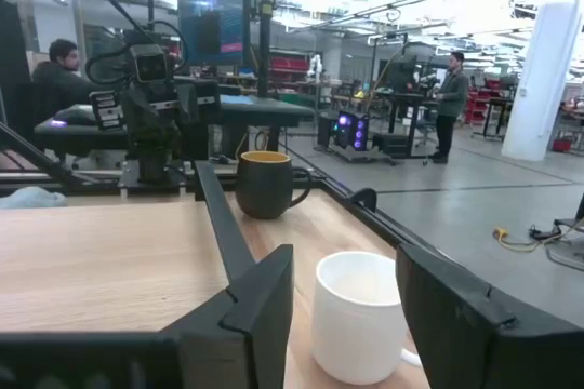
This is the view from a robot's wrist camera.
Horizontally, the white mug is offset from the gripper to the right.
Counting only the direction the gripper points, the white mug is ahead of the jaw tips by 0.13 meters.
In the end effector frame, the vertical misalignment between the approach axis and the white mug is 0.14 meters down.
